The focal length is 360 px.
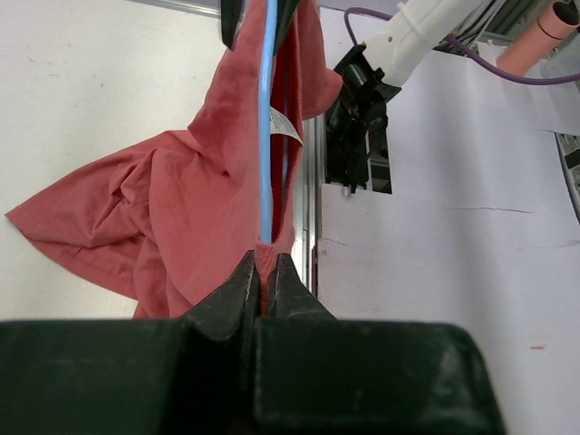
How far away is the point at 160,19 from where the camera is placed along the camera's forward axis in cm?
61.2

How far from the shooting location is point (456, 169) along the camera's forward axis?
62.8cm

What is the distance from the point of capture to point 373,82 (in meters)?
0.457

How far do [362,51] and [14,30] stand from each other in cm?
52.9

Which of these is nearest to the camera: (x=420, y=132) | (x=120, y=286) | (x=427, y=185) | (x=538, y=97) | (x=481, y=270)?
(x=120, y=286)

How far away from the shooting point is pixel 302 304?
90 mm

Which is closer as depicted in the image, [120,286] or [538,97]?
[120,286]

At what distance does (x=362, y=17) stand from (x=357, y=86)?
1.159 ft

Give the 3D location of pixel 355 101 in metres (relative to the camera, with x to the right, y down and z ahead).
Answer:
(0.098, -0.163, 0.481)

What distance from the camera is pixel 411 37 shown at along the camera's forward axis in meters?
0.420

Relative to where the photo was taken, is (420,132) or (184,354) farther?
(420,132)

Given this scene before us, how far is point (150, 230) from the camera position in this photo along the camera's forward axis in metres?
0.443

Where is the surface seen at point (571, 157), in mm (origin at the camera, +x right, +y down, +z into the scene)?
(569, -126, 694)

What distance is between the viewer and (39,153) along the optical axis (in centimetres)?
47.9

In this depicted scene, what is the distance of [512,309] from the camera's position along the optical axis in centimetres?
54.5

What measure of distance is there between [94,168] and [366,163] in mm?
405

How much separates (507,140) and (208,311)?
2.528 ft
